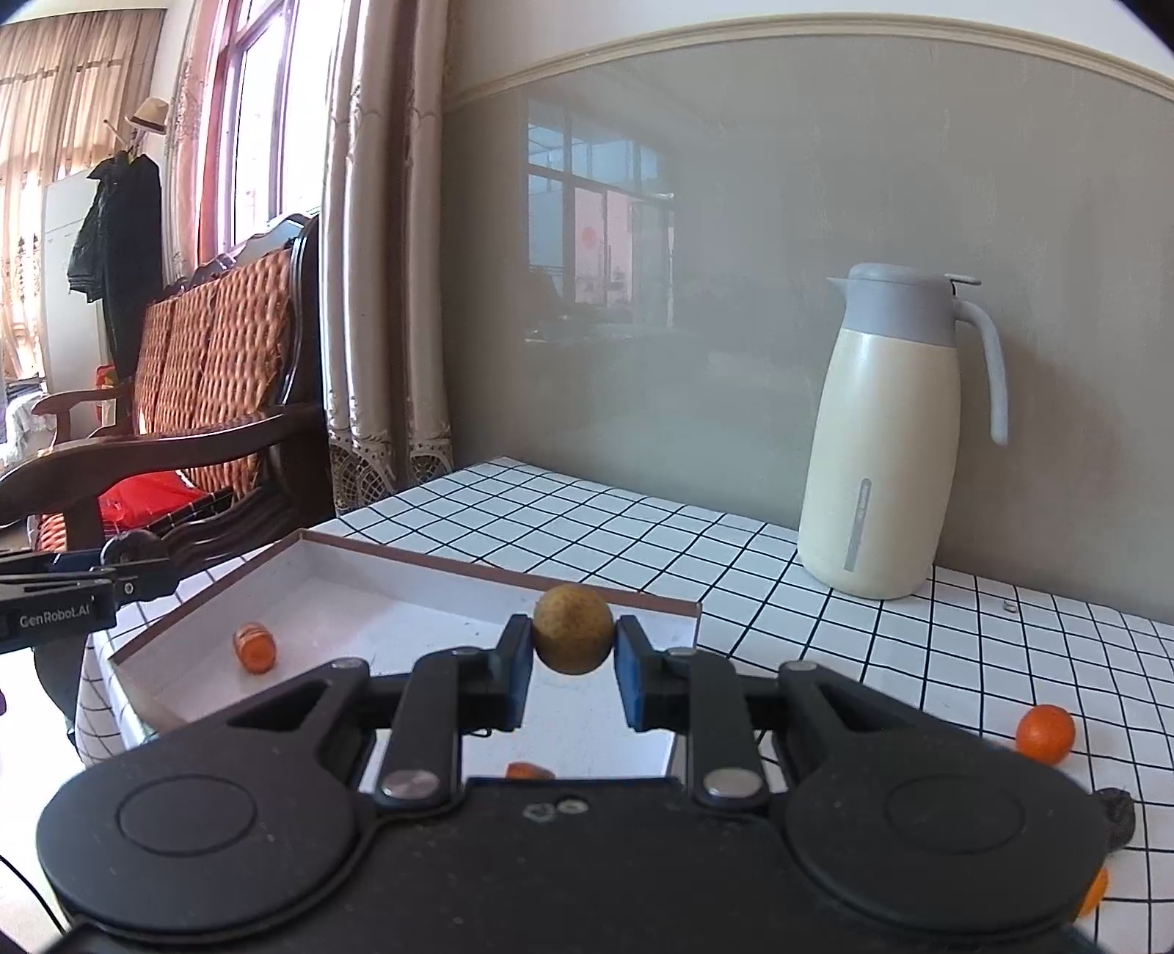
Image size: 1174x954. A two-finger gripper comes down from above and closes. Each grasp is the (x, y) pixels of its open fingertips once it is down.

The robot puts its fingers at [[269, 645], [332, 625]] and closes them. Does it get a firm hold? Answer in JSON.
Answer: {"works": false, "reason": "finger_hits_object"}

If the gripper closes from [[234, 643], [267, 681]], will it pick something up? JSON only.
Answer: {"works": true}

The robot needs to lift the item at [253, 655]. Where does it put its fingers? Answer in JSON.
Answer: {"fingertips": [[227, 669], [291, 648]]}

